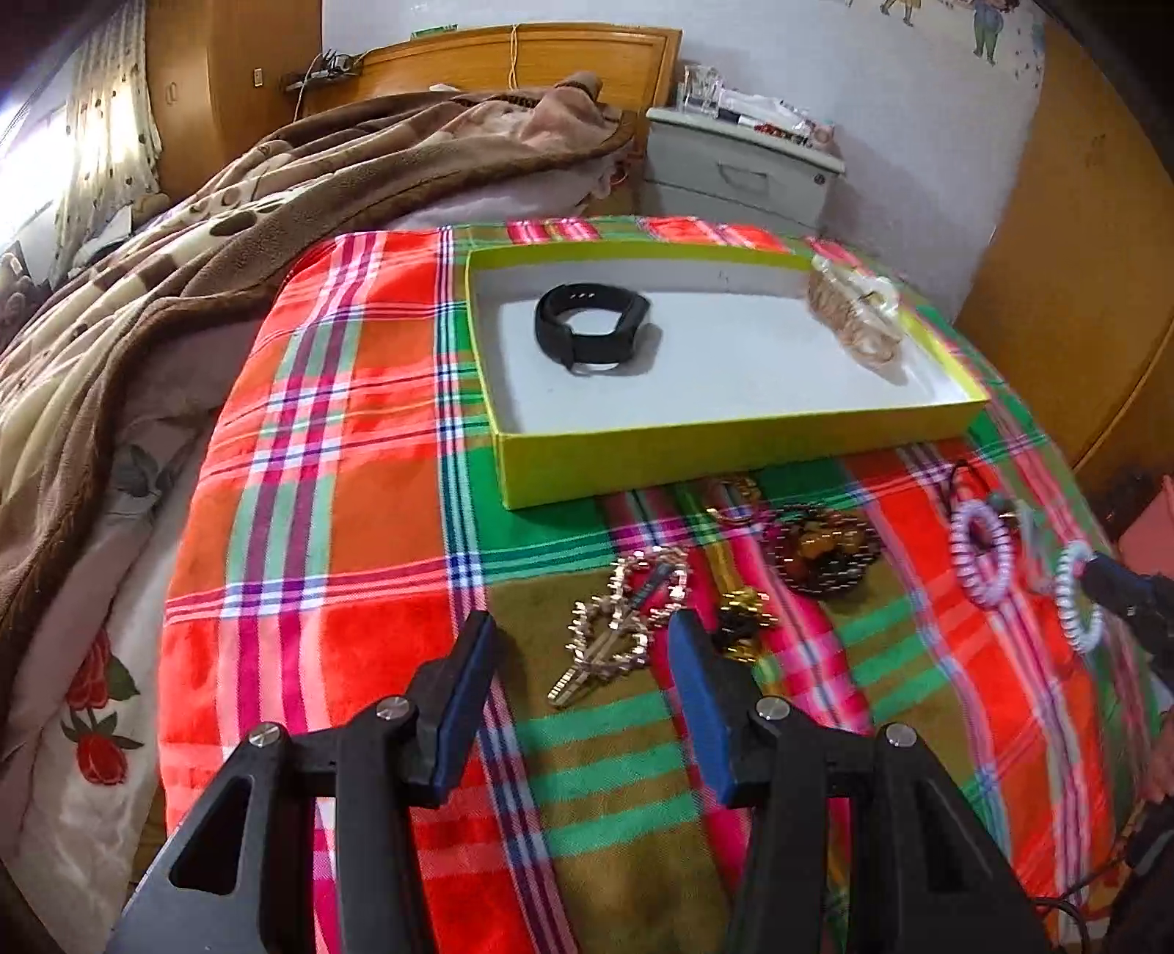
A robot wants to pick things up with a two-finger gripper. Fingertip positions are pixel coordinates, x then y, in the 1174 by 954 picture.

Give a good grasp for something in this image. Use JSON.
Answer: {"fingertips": [[781, 606], [841, 507]]}

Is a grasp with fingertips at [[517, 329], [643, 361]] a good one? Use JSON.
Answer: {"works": true}

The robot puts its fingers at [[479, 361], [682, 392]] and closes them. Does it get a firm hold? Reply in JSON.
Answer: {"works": false, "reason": "slips"}

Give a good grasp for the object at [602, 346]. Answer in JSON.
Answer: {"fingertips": [[515, 319], [670, 336]]}

